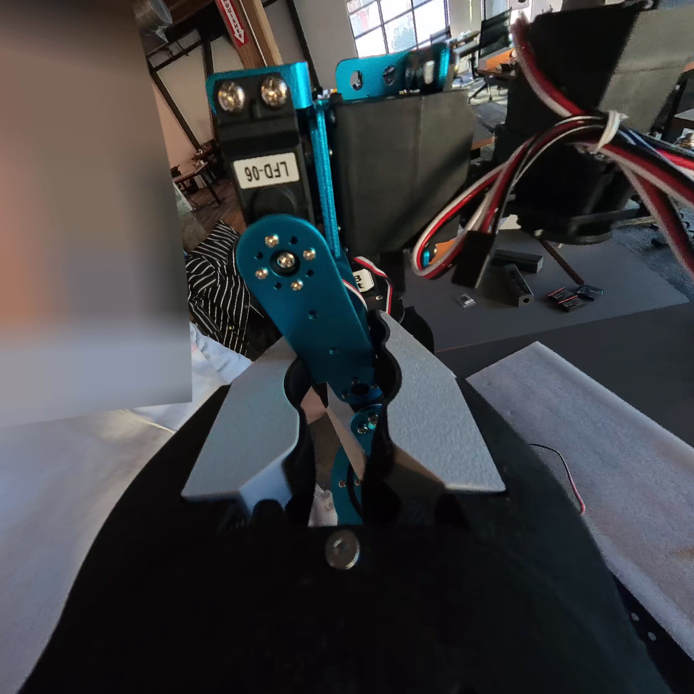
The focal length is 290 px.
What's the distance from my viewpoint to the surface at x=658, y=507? Its depth is about 23.4 centimeters.
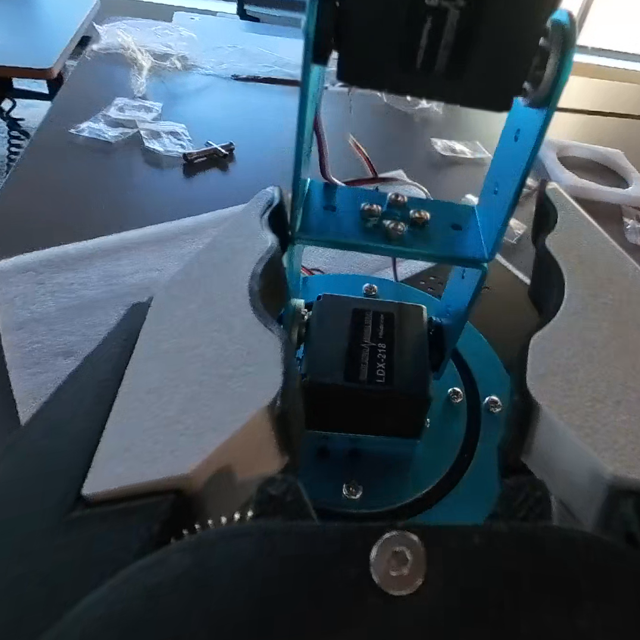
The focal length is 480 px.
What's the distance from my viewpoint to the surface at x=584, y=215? Its depth is about 10.0 centimeters.
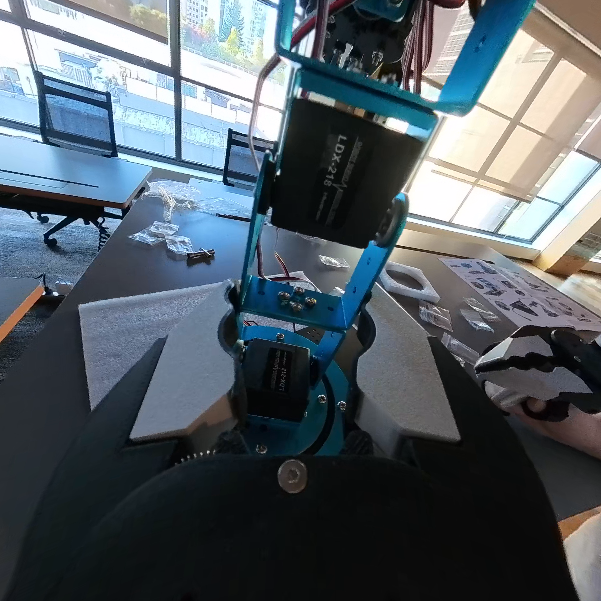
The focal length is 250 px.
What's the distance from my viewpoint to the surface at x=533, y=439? Its depth is about 30.8 centimeters.
